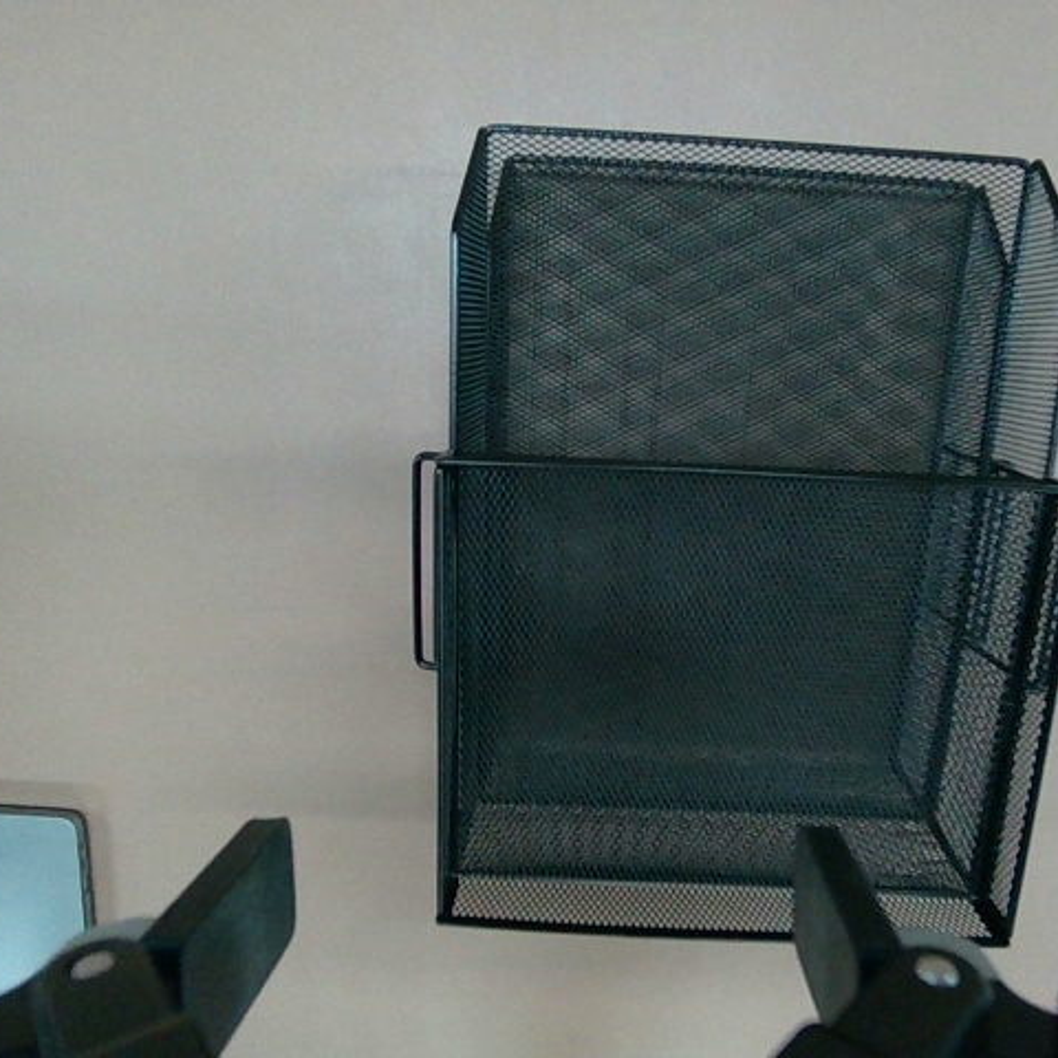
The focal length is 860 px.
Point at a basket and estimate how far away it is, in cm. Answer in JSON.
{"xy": [761, 541], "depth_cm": 47.1}
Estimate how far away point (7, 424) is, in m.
0.461
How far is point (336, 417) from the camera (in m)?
0.461
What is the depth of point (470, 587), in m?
0.371
